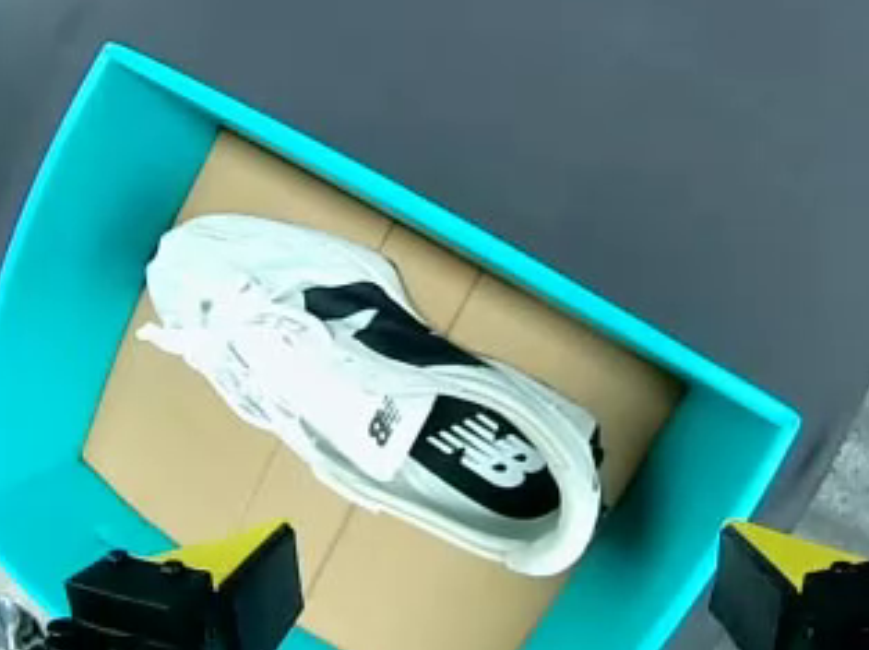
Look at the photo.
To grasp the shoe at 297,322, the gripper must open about 3.6 in.
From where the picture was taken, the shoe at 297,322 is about 10.3 in away.
